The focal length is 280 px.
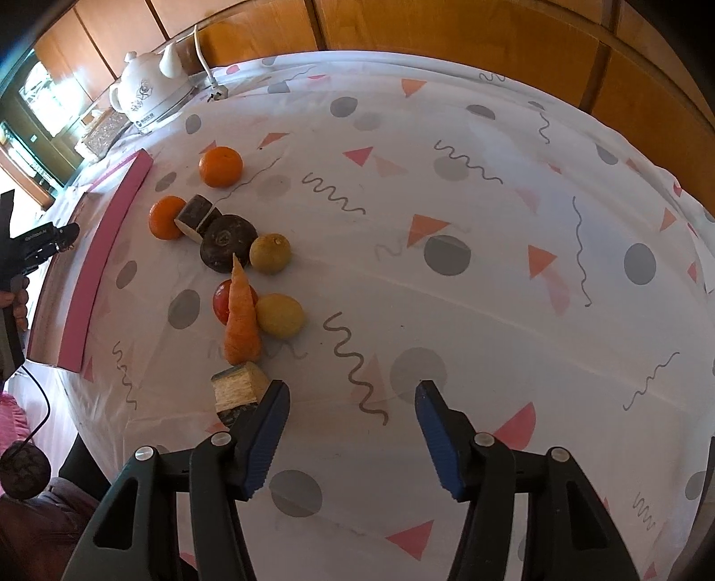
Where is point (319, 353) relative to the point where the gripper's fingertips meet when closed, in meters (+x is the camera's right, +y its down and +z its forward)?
(-0.020, -0.013, 0.026)

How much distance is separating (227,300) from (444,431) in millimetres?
135

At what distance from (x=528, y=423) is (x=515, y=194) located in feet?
0.552

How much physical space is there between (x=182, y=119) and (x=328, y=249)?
33.8 centimetres

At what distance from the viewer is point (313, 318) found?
163 millimetres

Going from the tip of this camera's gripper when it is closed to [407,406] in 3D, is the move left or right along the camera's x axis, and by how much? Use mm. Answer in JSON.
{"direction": "right", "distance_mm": 28}

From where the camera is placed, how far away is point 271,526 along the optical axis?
0.118 meters

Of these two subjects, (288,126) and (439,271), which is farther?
(288,126)

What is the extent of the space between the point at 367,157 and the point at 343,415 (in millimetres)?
199

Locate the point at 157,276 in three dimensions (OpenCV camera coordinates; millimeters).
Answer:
(-165, -30, 191)

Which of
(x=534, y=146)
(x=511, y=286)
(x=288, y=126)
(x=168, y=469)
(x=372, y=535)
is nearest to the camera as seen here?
(x=168, y=469)

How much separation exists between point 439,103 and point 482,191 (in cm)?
11.0

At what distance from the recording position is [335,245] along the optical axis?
0.179 metres

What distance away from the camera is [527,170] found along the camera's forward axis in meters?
0.166

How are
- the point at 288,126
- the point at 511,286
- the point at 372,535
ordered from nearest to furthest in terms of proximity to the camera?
the point at 372,535 < the point at 511,286 < the point at 288,126

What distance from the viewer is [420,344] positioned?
0.149 m

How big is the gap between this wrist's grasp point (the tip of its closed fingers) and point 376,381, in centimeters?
2.0

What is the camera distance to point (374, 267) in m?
0.170

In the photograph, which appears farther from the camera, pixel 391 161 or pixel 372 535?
pixel 391 161

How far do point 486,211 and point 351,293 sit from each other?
0.117 metres

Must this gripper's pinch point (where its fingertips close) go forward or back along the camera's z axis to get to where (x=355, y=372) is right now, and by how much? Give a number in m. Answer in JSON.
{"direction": "forward", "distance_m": 0.019}

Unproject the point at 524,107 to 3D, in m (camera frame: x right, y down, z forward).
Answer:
(0.163, -0.193, 0.165)

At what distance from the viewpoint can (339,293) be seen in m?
0.166

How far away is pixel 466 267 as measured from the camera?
0.531 feet

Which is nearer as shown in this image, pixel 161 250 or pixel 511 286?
pixel 511 286

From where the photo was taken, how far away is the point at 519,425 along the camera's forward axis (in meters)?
0.124

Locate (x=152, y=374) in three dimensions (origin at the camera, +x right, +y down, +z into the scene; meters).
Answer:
(-0.147, 0.046, 0.160)
